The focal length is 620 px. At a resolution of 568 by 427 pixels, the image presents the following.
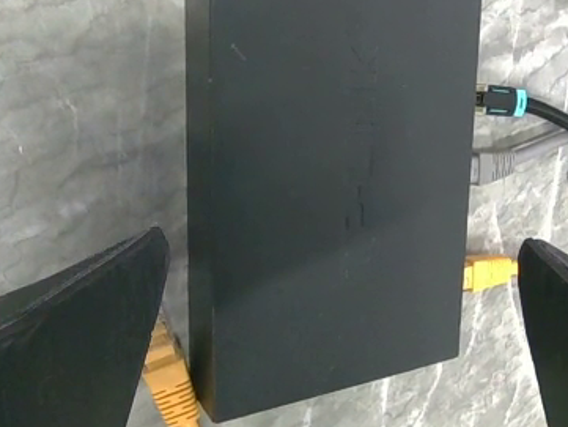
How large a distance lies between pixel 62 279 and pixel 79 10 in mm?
95

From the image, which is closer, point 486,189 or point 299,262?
point 299,262

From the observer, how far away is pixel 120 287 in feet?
0.42

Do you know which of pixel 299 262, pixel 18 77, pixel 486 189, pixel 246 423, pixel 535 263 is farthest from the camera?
pixel 486 189

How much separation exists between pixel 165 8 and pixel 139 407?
0.13 metres

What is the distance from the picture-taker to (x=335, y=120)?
193mm

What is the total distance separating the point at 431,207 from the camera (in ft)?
0.71

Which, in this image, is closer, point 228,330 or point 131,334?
point 131,334

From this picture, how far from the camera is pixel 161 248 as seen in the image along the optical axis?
6.18 inches

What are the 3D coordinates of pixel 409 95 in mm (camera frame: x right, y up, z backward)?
(42, 40, -203)

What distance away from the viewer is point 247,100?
0.18 metres

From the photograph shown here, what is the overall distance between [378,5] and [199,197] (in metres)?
0.08

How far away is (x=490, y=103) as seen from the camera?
228mm

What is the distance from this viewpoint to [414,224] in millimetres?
215

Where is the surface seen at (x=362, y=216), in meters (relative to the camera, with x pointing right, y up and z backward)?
(0.027, -0.001, -0.205)

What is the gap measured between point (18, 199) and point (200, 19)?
72 millimetres

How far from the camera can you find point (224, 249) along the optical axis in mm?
187

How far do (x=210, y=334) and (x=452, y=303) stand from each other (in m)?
0.09

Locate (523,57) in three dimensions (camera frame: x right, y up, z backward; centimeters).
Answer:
(10.4, 6.8, -25.5)

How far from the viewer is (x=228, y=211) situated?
0.18m

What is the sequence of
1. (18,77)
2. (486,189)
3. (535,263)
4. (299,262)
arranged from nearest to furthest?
(535,263) < (18,77) < (299,262) < (486,189)

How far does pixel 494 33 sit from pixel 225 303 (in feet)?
0.51

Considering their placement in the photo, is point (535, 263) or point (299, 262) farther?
point (299, 262)
